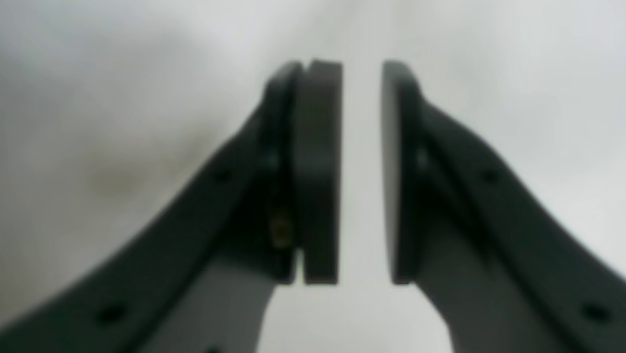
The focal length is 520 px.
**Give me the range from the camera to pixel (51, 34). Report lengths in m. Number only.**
0.188

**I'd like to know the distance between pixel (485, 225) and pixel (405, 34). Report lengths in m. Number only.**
0.145

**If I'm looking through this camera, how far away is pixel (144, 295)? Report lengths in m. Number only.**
0.064

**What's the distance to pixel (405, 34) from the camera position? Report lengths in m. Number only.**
0.201

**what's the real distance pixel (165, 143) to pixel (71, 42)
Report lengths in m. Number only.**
0.048

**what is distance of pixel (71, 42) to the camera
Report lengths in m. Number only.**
0.188

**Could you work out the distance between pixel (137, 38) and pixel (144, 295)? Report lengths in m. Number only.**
0.148

